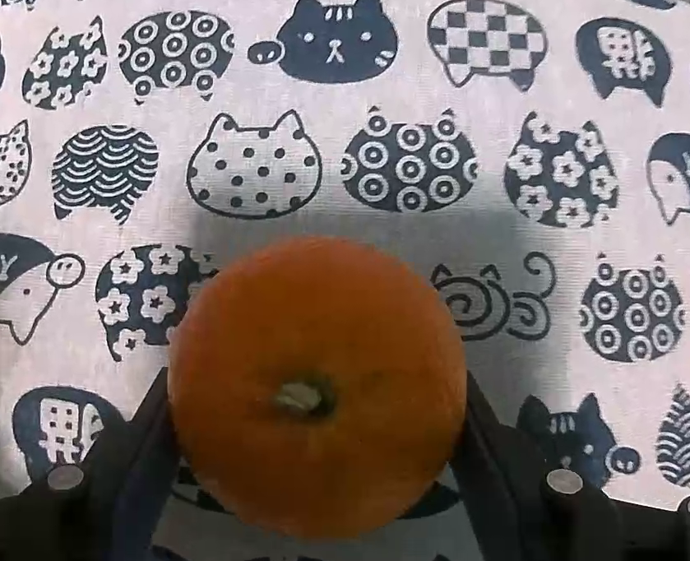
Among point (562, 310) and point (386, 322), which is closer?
point (386, 322)

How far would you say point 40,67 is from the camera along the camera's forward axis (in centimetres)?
15.7

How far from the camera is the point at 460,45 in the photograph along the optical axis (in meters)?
0.153

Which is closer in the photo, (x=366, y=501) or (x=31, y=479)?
(x=366, y=501)

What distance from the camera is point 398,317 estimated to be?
87mm

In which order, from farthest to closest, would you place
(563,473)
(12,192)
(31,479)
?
(12,192)
(31,479)
(563,473)

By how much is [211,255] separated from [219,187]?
0.021 meters

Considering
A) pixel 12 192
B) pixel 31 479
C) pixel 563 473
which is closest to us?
pixel 563 473

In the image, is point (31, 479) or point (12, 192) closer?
point (31, 479)

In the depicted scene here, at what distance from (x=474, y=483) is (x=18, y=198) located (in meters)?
0.164

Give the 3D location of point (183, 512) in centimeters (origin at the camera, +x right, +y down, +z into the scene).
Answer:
(-4.5, 6.6, 12.9)

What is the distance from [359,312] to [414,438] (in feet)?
0.079

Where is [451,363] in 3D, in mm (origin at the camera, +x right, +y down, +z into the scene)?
(20, 15, 91)

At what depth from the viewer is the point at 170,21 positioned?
154mm

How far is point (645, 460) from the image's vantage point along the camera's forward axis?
13.0 centimetres

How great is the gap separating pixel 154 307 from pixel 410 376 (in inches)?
3.56

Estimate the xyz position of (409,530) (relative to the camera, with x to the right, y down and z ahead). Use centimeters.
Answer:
(1.9, 6.9, 12.8)

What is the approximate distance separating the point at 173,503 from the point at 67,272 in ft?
0.258

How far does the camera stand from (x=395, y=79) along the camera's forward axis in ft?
0.507

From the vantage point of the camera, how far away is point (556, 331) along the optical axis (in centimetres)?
14.1

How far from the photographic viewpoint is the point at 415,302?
3.56 inches

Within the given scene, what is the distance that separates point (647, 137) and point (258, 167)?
13.3 centimetres

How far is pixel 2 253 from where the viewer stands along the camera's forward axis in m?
0.143
